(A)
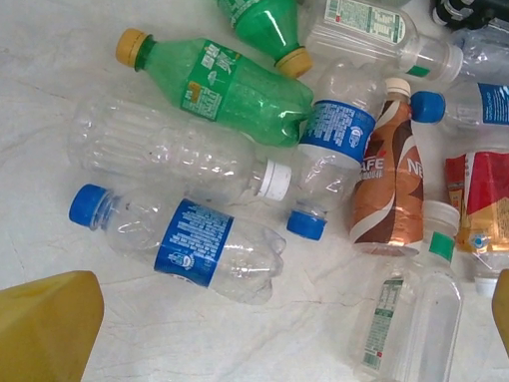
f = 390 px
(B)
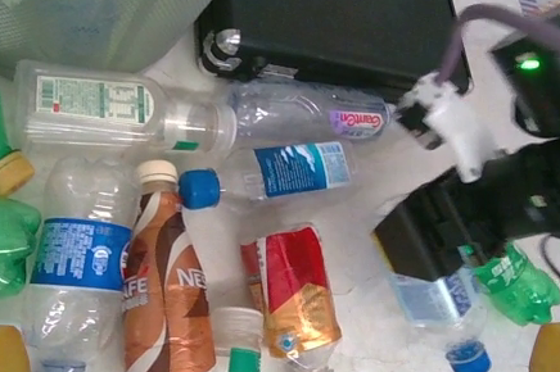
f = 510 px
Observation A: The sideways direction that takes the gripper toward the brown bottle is right.
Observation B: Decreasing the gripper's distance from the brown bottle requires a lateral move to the left.
